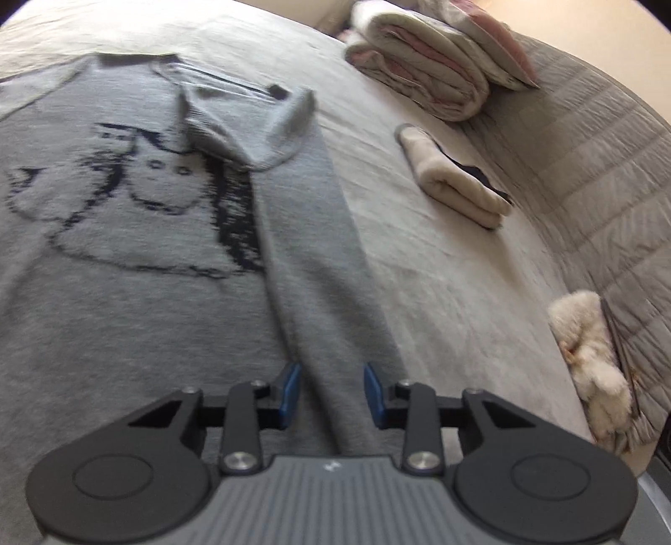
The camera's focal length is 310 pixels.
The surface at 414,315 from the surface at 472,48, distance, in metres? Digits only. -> 1.025
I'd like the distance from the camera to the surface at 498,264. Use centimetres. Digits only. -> 44.3
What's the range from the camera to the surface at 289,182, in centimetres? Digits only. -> 24.8
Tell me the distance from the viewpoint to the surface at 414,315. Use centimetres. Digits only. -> 25.5
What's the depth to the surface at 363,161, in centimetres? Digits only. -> 37.7
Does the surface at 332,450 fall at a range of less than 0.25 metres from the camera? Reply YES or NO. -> YES
